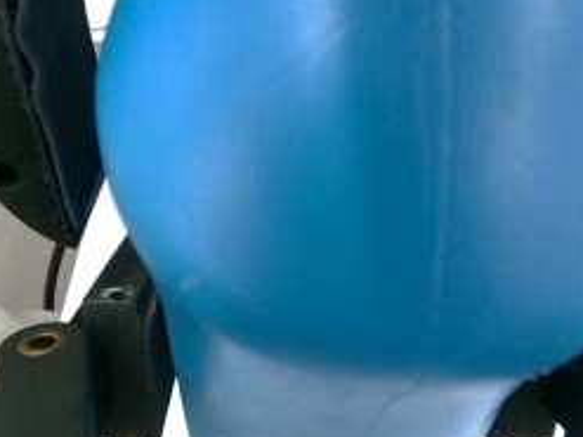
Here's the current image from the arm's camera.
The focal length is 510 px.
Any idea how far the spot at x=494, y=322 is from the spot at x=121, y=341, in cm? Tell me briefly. A string stretched from the spot at x=494, y=322 to the spot at x=121, y=341 would measure 4.8cm.
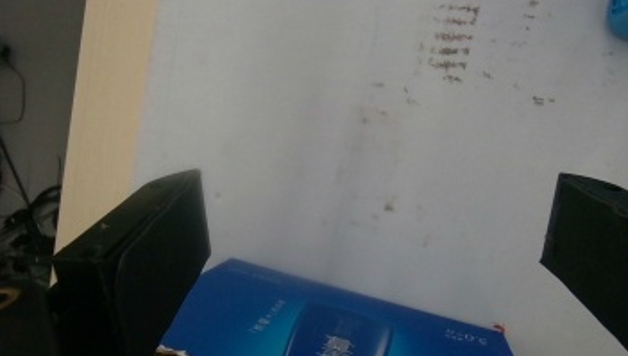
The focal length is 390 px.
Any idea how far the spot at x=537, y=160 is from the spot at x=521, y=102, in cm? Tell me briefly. A string stretched from the spot at x=537, y=160 to the spot at x=521, y=102 would measure 4.7cm.
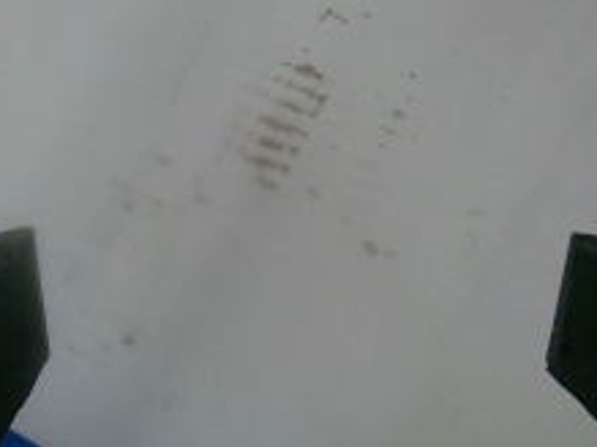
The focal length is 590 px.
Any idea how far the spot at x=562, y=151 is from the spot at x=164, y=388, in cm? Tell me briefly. A string stretched from the spot at x=562, y=151 to the spot at x=164, y=388 would measure 25.5cm.
